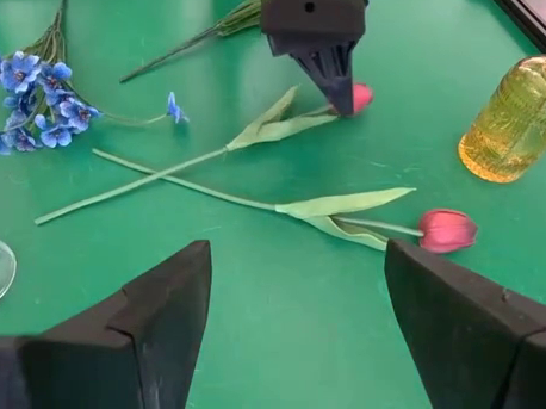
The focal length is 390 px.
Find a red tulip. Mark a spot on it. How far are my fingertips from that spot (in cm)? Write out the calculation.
Where the fingertips would meet: at (294, 260), depth ~ 10.9 cm
Red tulip: at (447, 225), depth ~ 29.7 cm
Forward = object depth - fingertip depth = 29.7 - 10.9 = 18.8 cm
Right of the fingertips ~ 13.7 cm
Down from the fingertips ~ 0.6 cm
Total distance = sqrt(forward**2 + right**2 + down**2) = sqrt(18.8**2 + 13.7**2 + 0.6**2) = 23.3 cm
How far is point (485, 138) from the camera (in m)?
0.343
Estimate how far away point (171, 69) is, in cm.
42.2
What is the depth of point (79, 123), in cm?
34.5
